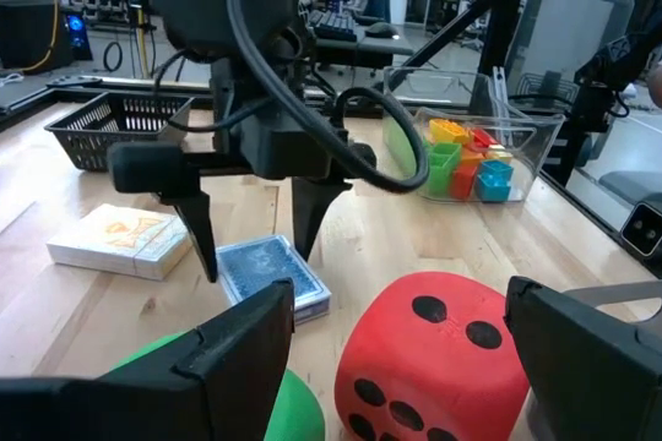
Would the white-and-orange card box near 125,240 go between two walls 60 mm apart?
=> no
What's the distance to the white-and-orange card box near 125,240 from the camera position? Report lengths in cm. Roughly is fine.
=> 32 cm
